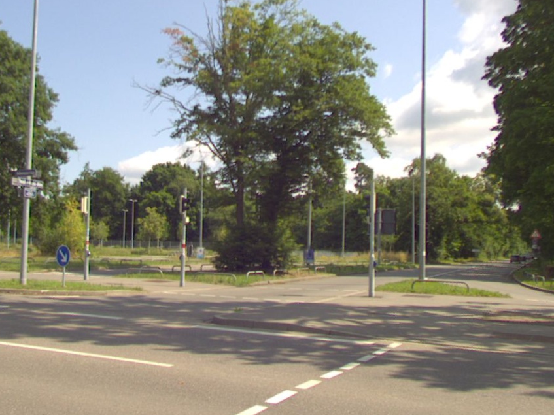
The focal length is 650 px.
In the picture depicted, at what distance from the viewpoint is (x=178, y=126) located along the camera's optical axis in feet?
119

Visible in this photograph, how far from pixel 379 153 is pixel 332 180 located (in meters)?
4.76

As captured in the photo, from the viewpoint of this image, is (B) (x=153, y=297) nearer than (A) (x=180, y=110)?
Yes

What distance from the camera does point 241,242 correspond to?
3154cm

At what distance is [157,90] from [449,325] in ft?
86.0

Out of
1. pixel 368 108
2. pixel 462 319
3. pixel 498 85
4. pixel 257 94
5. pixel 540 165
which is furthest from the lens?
pixel 498 85

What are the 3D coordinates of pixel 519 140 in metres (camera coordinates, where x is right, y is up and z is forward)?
(14.91, 4.03, 43.02)

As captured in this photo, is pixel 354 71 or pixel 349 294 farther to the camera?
pixel 354 71

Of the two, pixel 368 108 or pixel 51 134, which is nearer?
pixel 368 108

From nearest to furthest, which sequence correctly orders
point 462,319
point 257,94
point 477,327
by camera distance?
point 477,327, point 462,319, point 257,94

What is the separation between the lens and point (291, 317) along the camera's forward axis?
13.1 m

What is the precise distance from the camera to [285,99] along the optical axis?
33.4 meters

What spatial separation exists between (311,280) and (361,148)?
706 cm

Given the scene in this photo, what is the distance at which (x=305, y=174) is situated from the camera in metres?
32.1

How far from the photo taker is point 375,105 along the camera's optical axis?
31127 mm

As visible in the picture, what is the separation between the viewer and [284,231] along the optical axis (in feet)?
104

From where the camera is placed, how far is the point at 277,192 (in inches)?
1280

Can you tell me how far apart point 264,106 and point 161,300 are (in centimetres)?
2088

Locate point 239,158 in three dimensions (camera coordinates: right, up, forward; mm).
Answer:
(-1761, 2170, 29835)

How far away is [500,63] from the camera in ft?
148

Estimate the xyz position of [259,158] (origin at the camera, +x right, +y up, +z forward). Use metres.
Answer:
(-0.85, 2.23, 30.69)

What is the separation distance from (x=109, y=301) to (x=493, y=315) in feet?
30.2

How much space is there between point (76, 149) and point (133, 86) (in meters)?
20.2
